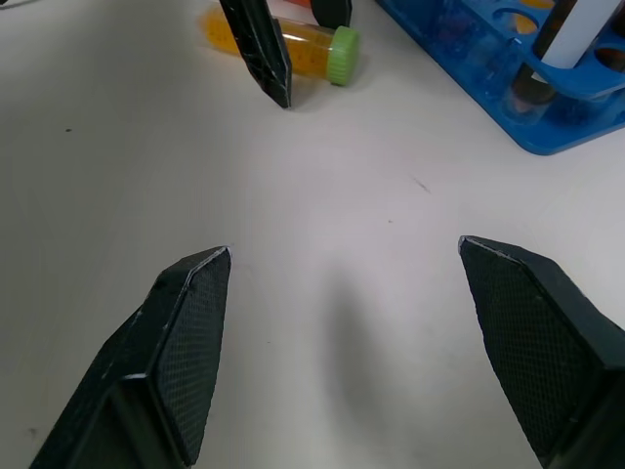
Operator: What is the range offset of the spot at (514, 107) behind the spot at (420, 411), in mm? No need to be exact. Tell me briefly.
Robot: 93 mm farther.
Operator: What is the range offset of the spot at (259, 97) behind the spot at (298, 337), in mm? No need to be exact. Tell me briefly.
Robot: 78 mm farther.
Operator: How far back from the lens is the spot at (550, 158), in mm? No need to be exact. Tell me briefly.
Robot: Its depth is about 226 mm.
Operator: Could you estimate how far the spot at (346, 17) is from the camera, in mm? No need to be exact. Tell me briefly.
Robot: 255 mm.
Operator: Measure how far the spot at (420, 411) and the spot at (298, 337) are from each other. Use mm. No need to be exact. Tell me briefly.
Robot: Around 52 mm, point to point.
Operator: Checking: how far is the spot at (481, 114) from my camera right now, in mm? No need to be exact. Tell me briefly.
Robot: Around 245 mm.
